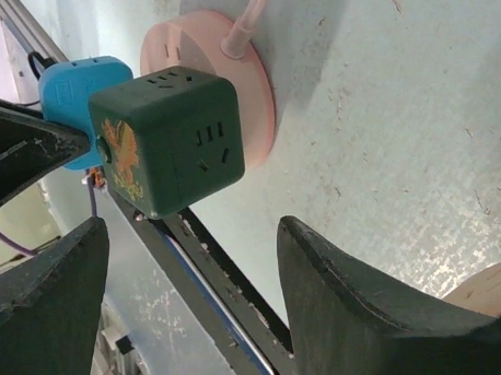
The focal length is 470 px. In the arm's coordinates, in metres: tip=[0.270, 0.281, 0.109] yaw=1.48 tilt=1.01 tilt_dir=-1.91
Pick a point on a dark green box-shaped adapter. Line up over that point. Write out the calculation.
Dark green box-shaped adapter: at (164, 117)
Spot straight below the gripper: (401, 124)
Error right in the image ≈ -0.062 m
Error up in the image ≈ -0.002 m
Image right, in the arm's axes = (cos(yaw), sin(yaw)) = (cos(1.48), sin(1.48)) = (0.091, 0.996)
Image up, in the arm's axes = (-sin(yaw), cos(yaw)) = (-0.996, 0.091)
Move = error right × image right + error up × image up = -0.062 × (0.091, 0.996) + (-0.002) × (-0.996, 0.091) = (-0.004, -0.062) m
Target = tip + move = (0.270, 0.281) + (-0.004, -0.062) = (0.266, 0.219) m
Distance to move = √((-0.004)² + (-0.062)²) = 0.062 m
Lined up before the move (within 0.02 m)? 0.062 ≥ 0.02, so no
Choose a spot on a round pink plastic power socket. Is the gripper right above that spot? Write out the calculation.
Round pink plastic power socket: at (184, 38)
Spot straight below the gripper: (401, 124)
Error right in the image ≈ -0.114 m
Error up in the image ≈ 0.006 m
Image right, in the arm's axes = (cos(yaw), sin(yaw)) = (cos(1.48), sin(1.48)) = (0.091, 0.996)
Image up, in the arm's axes = (-sin(yaw), cos(yaw)) = (-0.996, 0.091)
Move = error right × image right + error up × image up = -0.114 × (0.091, 0.996) + 0.006 × (-0.996, 0.091) = (-0.016, -0.113) m
Target = tip + move = (0.270, 0.281) + (-0.016, -0.113) = (0.254, 0.168) m
Distance to move = √((-0.016)² + (-0.113)²) = 0.114 m
Lined up (within 0.02 m)? 0.114 ≥ 0.02, so no
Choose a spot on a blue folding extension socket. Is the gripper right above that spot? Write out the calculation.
Blue folding extension socket: at (78, 79)
Spot straight below the gripper: (401, 124)
Error right in the image ≈ -0.151 m
Error up in the image ≈ -0.020 m, ignoring height (the point only appears above the landing spot because of the viewpoint)
Image right, in the arm's axes = (cos(yaw), sin(yaw)) = (cos(1.48), sin(1.48)) = (0.091, 0.996)
Image up, in the arm's axes = (-sin(yaw), cos(yaw)) = (-0.996, 0.091)
Move = error right × image right + error up × image up = -0.151 × (0.091, 0.996) + (-0.020) × (-0.996, 0.091) = (0.006, -0.152) m
Target = tip + move = (0.270, 0.281) + (0.006, -0.152) = (0.276, 0.129) m
Distance to move = √(0.006² + (-0.152)²) = 0.152 m
Lined up (within 0.02 m)? 0.152 ≥ 0.02, so no
